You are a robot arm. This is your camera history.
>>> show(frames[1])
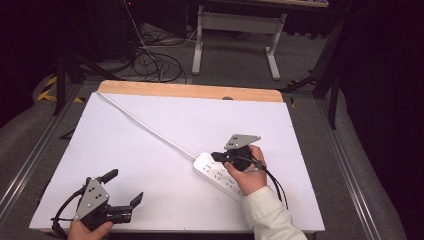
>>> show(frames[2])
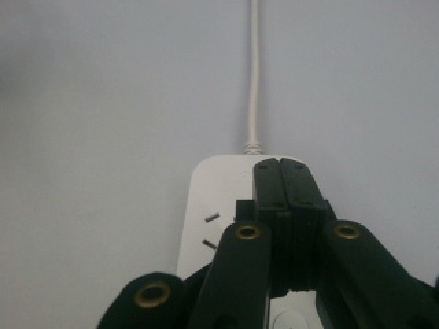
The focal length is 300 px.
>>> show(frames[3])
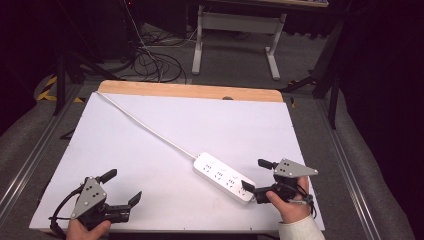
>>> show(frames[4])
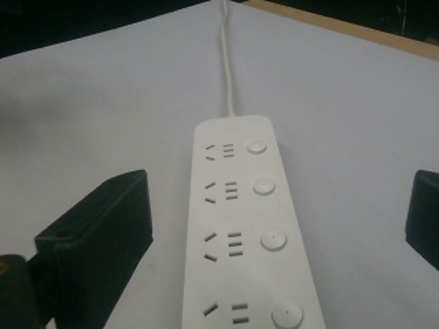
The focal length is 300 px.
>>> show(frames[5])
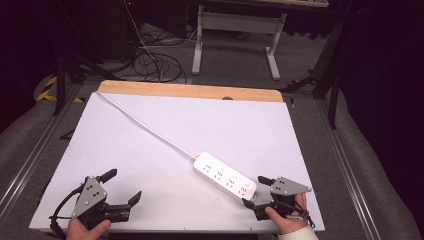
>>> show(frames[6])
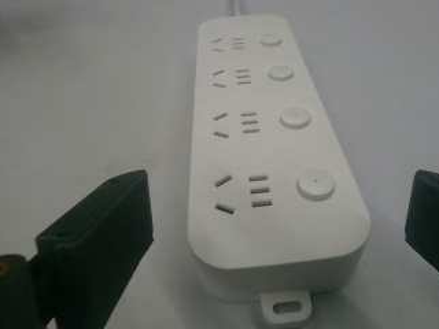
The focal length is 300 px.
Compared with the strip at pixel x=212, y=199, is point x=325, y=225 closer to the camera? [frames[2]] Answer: yes
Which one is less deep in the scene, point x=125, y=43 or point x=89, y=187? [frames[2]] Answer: It looks like point x=89, y=187 is nearer.
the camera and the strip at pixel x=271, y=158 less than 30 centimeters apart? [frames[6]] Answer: yes
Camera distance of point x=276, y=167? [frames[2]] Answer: Maybe 10 centimeters.
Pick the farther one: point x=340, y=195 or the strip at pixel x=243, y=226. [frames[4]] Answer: It would be point x=340, y=195.
